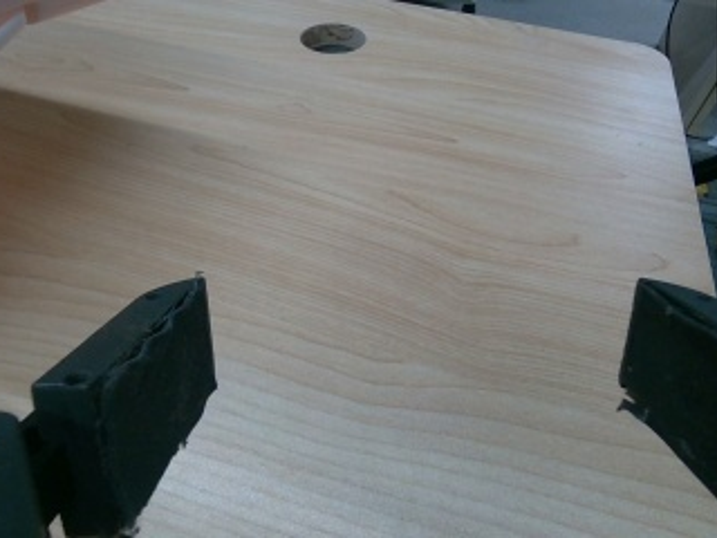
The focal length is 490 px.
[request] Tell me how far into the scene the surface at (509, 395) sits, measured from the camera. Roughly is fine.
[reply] Approximately 19cm
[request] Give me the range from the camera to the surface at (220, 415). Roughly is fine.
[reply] Approximately 18cm
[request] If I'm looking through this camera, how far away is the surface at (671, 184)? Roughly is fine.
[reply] Approximately 27cm
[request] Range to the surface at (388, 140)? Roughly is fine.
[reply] Approximately 29cm
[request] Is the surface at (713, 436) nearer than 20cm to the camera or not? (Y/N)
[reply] Y
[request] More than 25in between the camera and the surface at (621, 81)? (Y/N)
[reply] N
